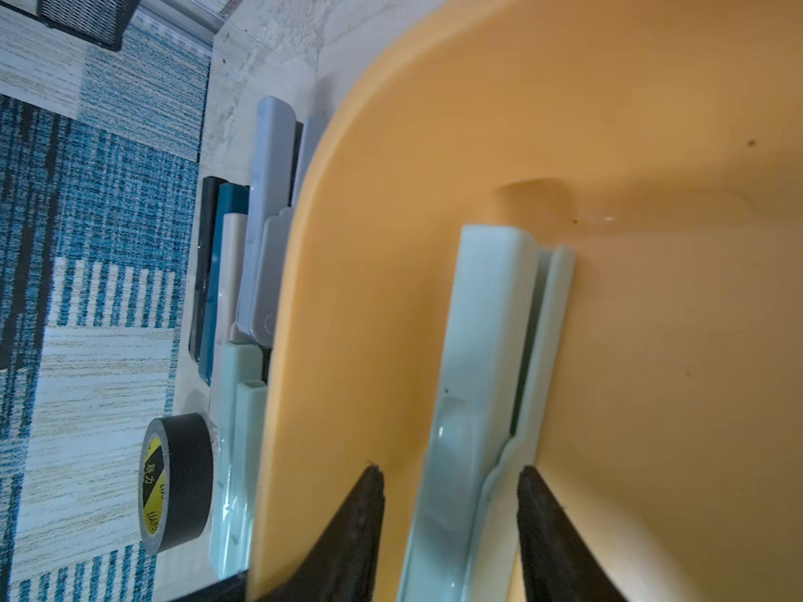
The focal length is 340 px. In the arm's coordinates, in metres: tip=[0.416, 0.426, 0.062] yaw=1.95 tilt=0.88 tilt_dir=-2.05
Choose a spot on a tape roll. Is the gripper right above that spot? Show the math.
Tape roll: at (176, 469)
Going straight down, the gripper lands at: (462, 486)
Gap right in the picture ≈ -0.309 m
Gap up in the picture ≈ -0.057 m (as if seen from straight overhead; perspective puts the point's pixel above the landing spot)
Picture right, in the arm's axes = (cos(yaw), sin(yaw)) = (cos(1.95), sin(1.95)) = (-0.370, 0.929)
Picture up, in the arm's axes = (-sin(yaw), cos(yaw)) = (-0.929, -0.370)
Move = gap right · picture right + gap up · picture up = -0.309 · (-0.370, 0.929) + (-0.057) · (-0.929, -0.370) = (0.167, -0.266) m
Goal = tip + move = (0.416, 0.426) + (0.167, -0.266) = (0.583, 0.160) m
Distance to move = √(0.167² + (-0.266)²) = 0.314 m
Lined up (within 0.02 m)? 0.314 ≥ 0.02, so no
